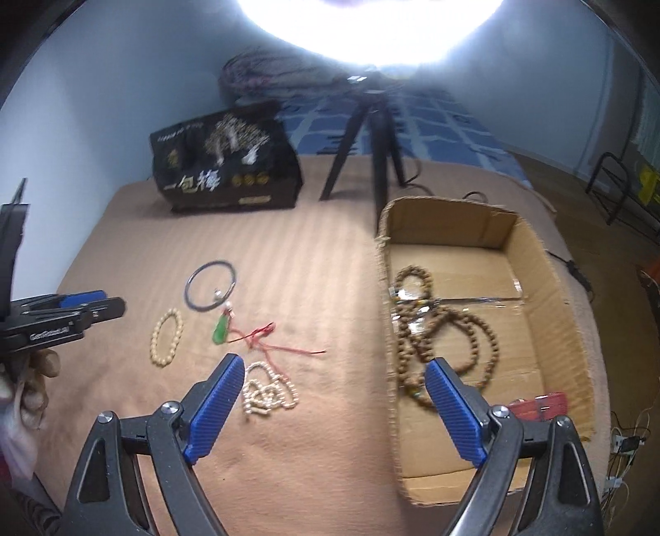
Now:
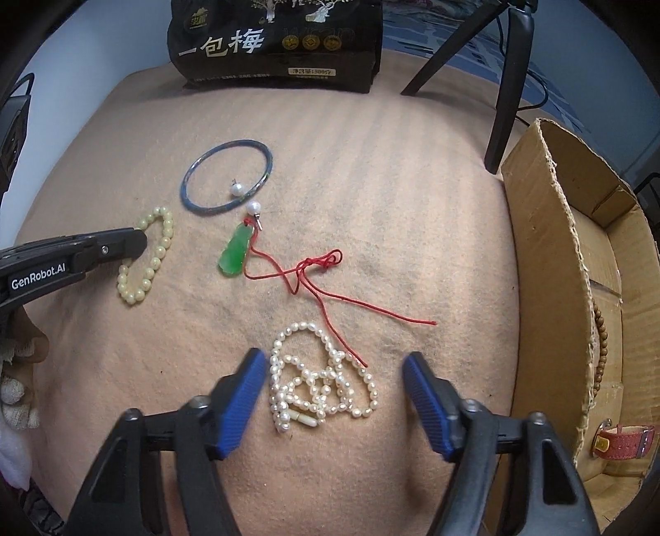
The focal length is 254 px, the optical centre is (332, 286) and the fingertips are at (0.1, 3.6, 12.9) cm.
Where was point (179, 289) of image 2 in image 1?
[192, 353]
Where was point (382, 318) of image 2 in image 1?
[297, 354]
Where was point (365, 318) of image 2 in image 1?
[288, 355]
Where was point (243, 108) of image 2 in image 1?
[215, 233]
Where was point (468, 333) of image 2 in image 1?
[350, 356]
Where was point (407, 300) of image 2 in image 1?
[311, 343]
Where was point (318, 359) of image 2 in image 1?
[266, 379]
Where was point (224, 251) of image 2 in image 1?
[215, 330]
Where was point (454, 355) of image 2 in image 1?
[342, 369]
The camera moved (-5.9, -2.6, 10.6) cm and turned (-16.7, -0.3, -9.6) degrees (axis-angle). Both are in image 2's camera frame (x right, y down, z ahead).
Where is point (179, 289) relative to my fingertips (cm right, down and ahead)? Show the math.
Match in image 1: (192, 353)
Lens distortion: too large to triangulate
Depth ≈ 12.8 cm
Right of the camera ≈ -8.9 cm
Down from the camera ≈ 0.2 cm
From the fingertips = (right, down, depth) - fingertips = (-8.9, 0.2, 12.8) - (0.1, 3.6, 12.9) = (-9.0, -3.4, -0.1) cm
Would the fingertips close on that exact spot? no
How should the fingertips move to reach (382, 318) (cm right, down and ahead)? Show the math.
Match in image 1: (297, 354)
Lens distortion: small
Without the rotation = (297, 354) rotated by (16.7, 0.3, 9.6) degrees = (295, 272)
Shift in x = 295 - 382 = -87 px
Pixels from centre = 295 - 332 = -37 px
Depth = (focal length × move right - pixels from centre × move ahead) / shift = (254 × (-5.9) - (-37) × 10.6) / (-87) = (-1498.6 - (-392.2)) / (-87) = -1106.4 / (-87) = 12.7 cm
Right of the camera = (x - centre x) × depth / focal length = (382 - 332) × 12.7 / 254 = 2.5 cm
Down from the camera = (y - centre y) × depth / focal length = (318 - 286) × 12.7 / 254 = 1.6 cm
From the fingertips = (right, down, depth) - fingertips = (2.5, 1.6, 12.7) - (0.1, 3.6, 12.9) = (2.4, -2.0, -0.2) cm
Would the fingertips close on that exact spot? no
